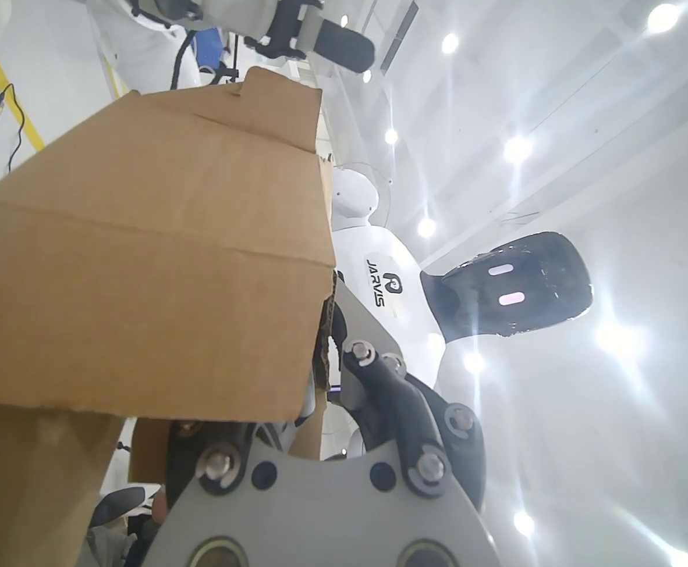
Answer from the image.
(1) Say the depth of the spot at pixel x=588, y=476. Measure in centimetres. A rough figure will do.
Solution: 334 cm.
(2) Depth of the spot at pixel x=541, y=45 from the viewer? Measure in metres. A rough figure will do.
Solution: 3.53 m.
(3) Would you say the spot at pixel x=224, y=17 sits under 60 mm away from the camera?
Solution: No.
